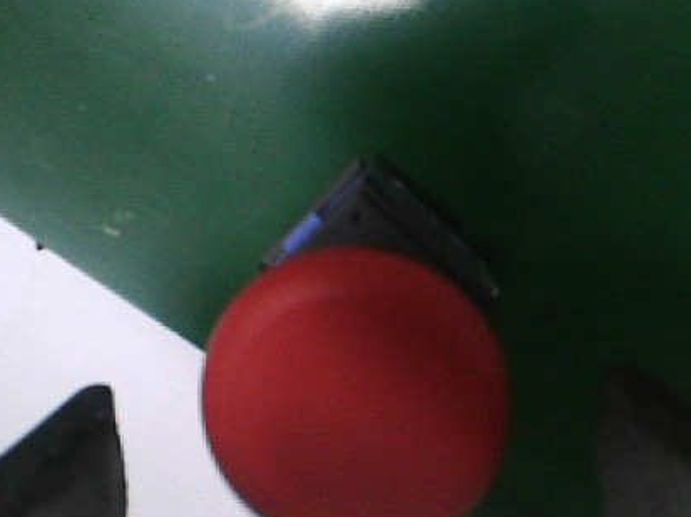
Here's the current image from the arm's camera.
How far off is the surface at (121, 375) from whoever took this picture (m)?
~0.260 m
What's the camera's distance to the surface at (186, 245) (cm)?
~17.2 cm
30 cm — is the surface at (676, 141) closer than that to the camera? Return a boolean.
true
